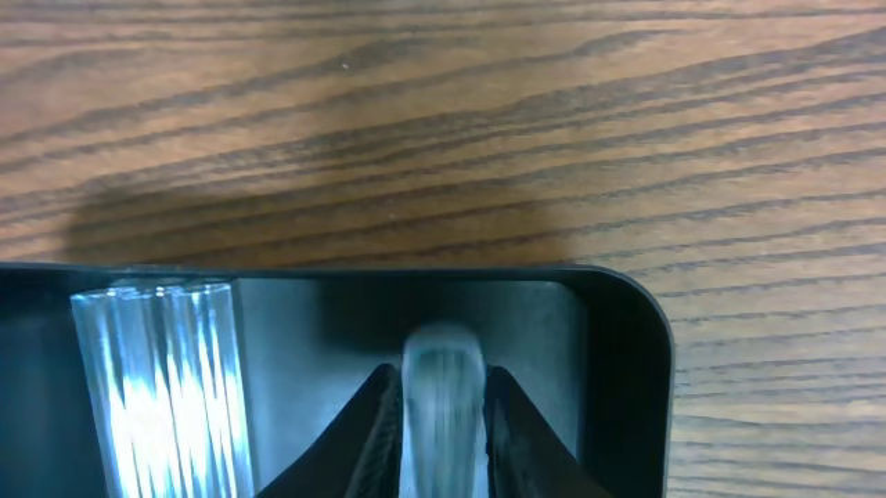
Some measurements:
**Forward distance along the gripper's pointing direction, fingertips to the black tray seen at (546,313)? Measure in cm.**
About 5.0 centimeters

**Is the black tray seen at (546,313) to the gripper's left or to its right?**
Right

